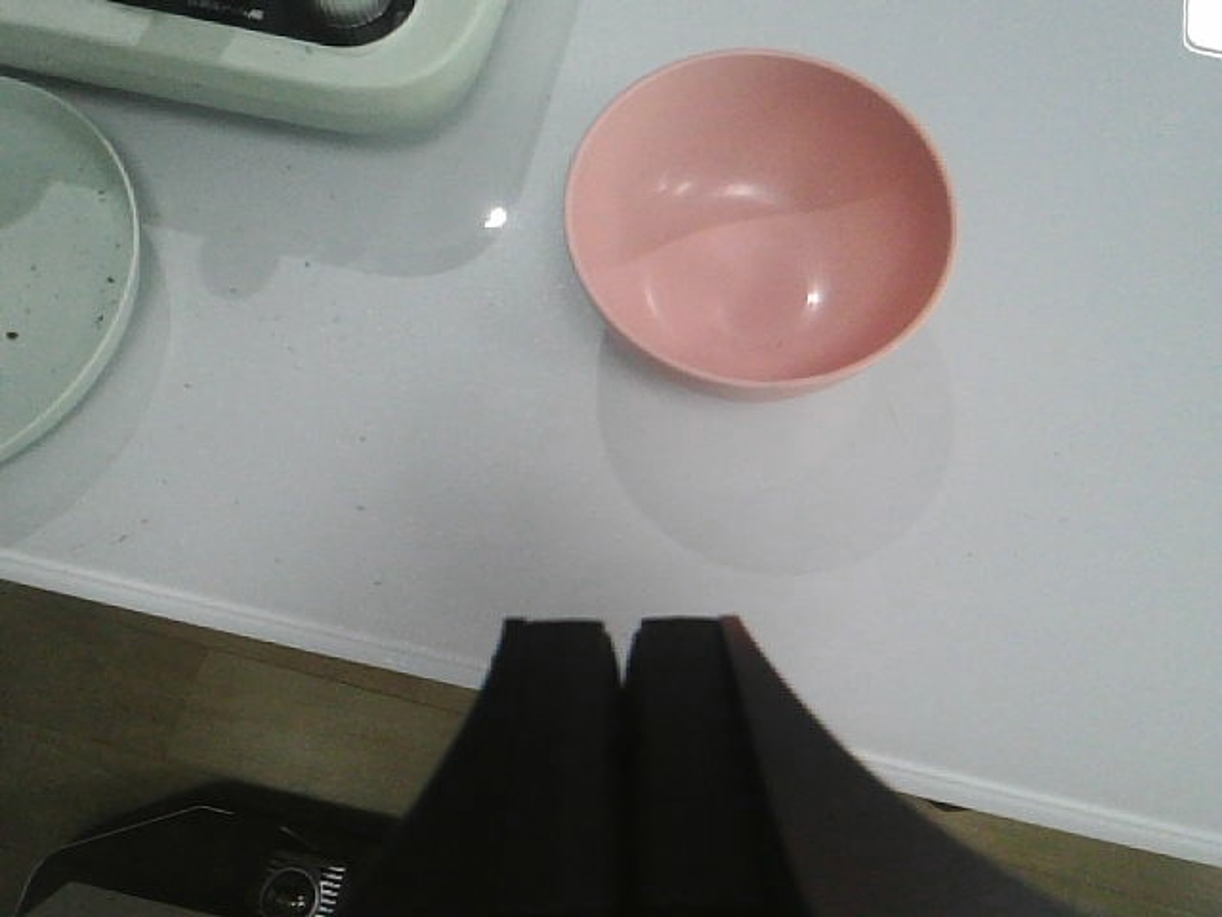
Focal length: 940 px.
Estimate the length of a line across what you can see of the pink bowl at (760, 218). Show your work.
Actual size ≈ 13.2 cm
Edges: (586, 133), (931, 306)
Apparent size = √((931 − 586)² + (306 − 133)²) = 386 px
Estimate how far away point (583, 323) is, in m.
0.377
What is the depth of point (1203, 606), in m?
0.339
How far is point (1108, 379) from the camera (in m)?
0.369
